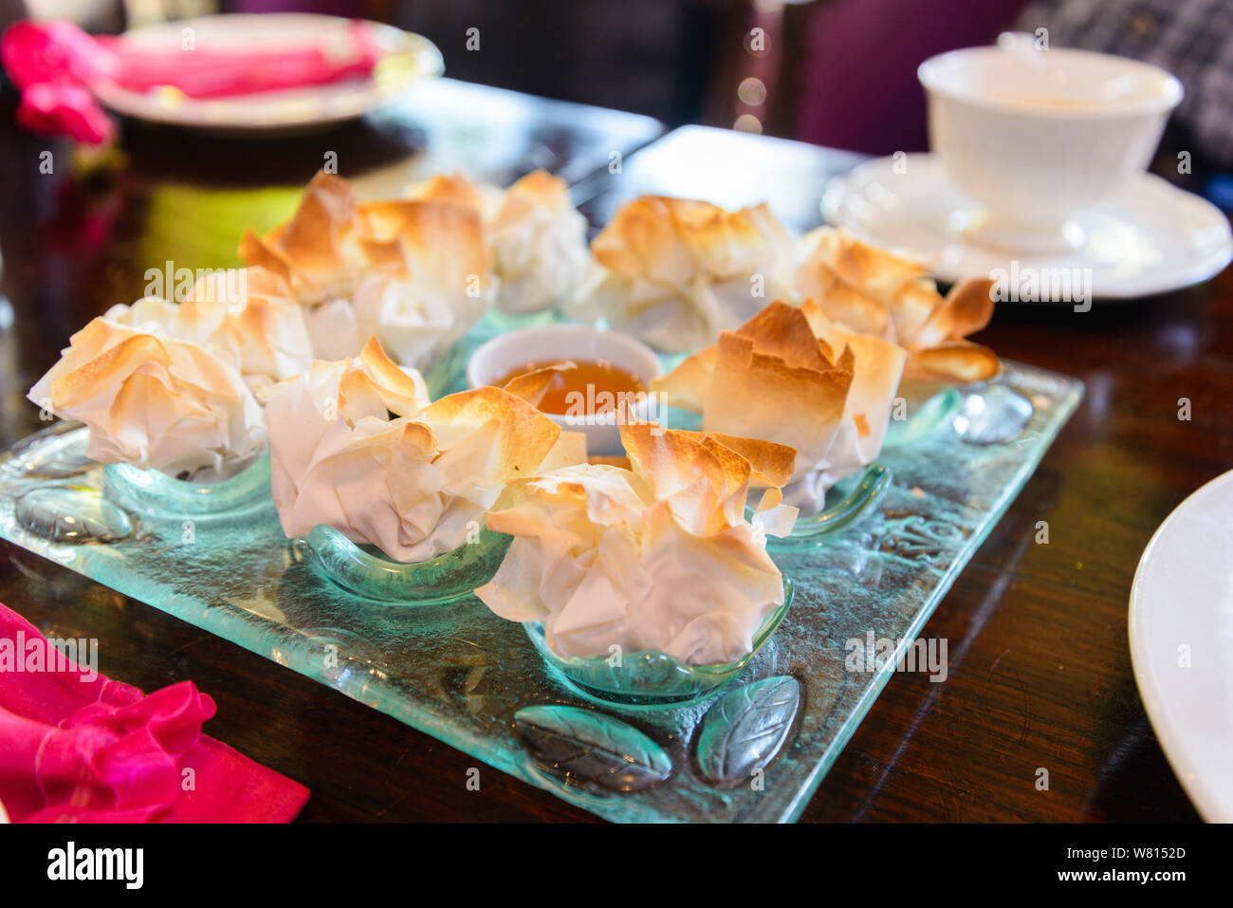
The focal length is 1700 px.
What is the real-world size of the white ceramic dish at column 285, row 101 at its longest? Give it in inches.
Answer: It's 6.8 inches long.
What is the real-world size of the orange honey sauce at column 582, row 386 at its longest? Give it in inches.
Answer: It's 1.9 inches long.
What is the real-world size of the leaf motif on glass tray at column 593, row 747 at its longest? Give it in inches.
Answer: It's 1.6 inches long.
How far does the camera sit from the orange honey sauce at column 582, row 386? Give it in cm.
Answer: About 55.0 centimeters.
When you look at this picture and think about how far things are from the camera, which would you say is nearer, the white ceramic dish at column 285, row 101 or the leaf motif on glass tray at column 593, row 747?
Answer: Should be the leaf motif on glass tray.
